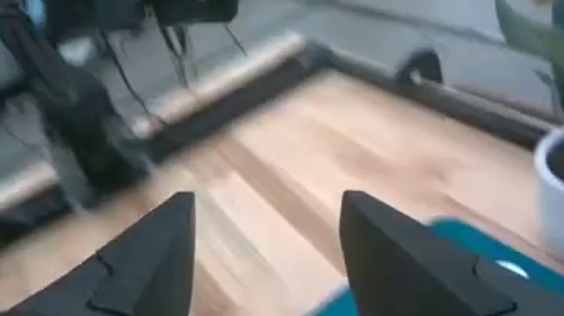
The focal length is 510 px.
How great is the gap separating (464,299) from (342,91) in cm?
68.7

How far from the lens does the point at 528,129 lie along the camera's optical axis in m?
0.542

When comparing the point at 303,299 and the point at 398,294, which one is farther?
the point at 303,299

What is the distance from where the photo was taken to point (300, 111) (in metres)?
0.728

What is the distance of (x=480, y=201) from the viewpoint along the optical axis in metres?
0.504

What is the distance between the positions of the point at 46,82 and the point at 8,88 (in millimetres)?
586

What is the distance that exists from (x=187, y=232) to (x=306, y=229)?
17.71 inches

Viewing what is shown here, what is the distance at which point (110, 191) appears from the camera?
2.228 ft

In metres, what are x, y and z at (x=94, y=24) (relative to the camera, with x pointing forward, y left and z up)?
(0.305, 0.117, 0.084)

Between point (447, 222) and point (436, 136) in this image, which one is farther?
point (436, 136)

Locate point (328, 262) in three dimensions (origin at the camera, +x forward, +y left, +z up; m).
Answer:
(0.489, -0.041, -0.095)

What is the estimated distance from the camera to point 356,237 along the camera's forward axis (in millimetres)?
100

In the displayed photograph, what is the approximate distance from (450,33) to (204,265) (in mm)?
2429

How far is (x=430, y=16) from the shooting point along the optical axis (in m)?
2.847

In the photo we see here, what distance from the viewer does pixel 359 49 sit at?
278.4cm

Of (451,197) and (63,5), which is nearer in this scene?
(63,5)

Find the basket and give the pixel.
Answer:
[549, 285]

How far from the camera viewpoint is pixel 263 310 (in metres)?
0.463
